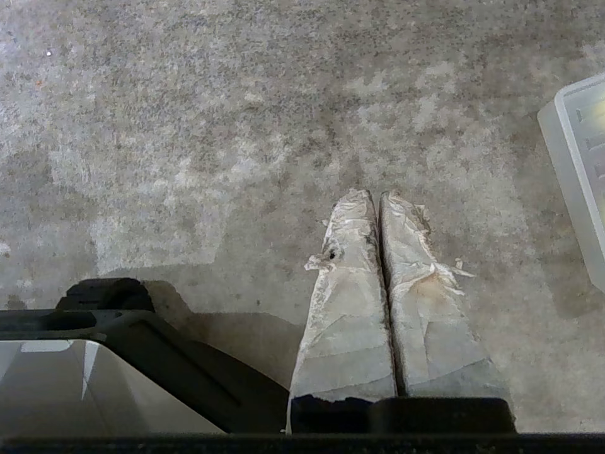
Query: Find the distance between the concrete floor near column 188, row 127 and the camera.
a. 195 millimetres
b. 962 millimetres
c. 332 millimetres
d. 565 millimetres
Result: d. 565 millimetres
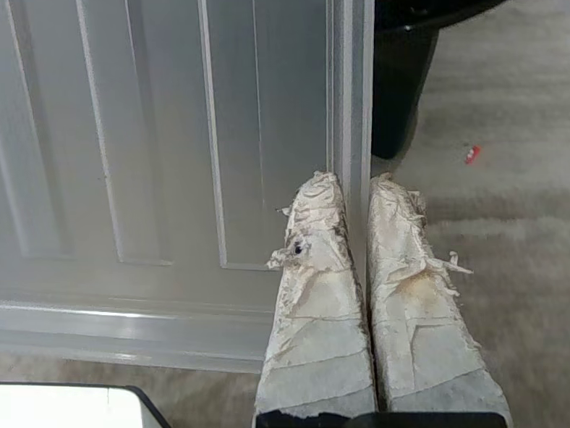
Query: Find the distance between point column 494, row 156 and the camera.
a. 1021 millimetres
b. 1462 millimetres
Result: a. 1021 millimetres
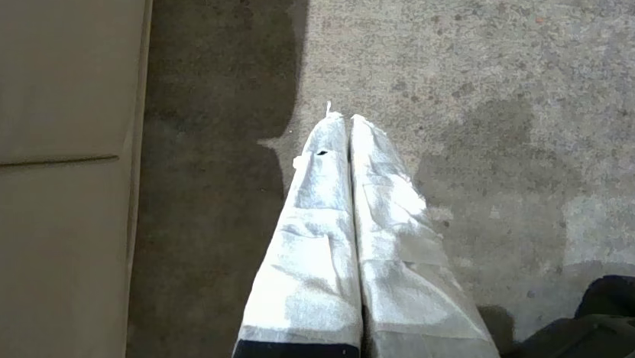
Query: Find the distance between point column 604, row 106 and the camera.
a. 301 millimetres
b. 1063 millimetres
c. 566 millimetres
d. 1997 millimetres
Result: c. 566 millimetres
